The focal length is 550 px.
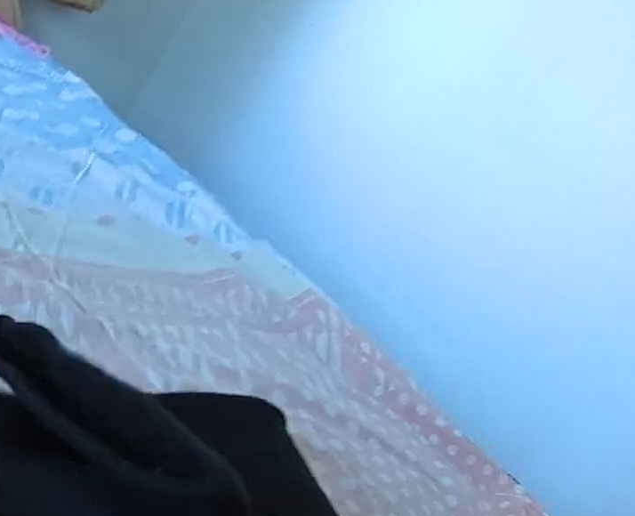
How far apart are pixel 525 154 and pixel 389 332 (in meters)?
0.600

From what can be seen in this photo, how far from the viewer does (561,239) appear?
49.26 inches

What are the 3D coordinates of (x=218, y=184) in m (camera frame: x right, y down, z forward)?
(-0.322, -0.253, 1.828)

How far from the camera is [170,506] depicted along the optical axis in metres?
0.103

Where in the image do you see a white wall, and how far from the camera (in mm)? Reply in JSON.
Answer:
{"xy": [502, 165], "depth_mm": 1358}

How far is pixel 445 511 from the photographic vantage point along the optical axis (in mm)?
361

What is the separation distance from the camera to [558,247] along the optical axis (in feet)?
4.108

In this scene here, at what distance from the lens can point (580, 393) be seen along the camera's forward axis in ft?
3.818

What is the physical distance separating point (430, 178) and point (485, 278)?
303 millimetres

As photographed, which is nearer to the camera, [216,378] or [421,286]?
[216,378]

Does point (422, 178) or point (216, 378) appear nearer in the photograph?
point (216, 378)

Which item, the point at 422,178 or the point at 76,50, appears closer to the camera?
the point at 422,178

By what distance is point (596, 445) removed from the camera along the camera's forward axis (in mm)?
1120

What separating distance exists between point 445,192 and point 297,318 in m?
1.026

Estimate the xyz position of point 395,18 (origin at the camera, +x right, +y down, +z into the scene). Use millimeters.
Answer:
(275, -749, 1577)

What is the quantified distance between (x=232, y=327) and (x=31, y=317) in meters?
0.168

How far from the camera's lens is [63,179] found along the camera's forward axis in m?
0.469

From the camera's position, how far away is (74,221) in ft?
1.350
